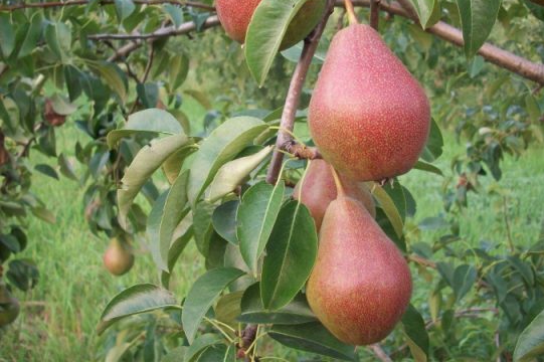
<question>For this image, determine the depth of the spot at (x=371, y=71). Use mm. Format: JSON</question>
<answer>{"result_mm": 569}</answer>
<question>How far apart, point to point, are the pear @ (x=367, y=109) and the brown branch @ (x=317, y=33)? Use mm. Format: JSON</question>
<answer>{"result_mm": 119}</answer>
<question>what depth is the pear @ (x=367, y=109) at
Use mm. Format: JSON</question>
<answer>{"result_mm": 553}</answer>
